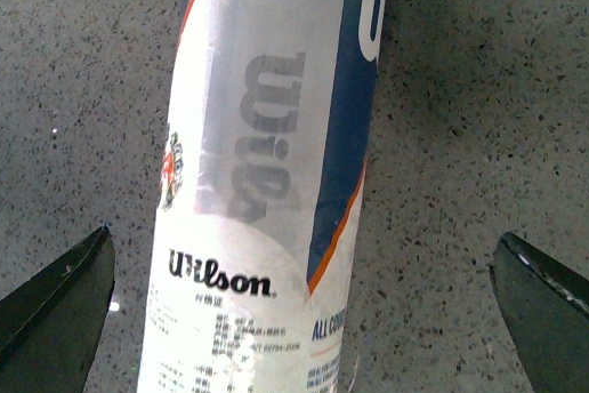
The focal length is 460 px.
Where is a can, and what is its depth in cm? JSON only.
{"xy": [275, 66], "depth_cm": 12.2}
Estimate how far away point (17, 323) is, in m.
0.069
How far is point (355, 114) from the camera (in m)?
0.129
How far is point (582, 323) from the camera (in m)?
0.074
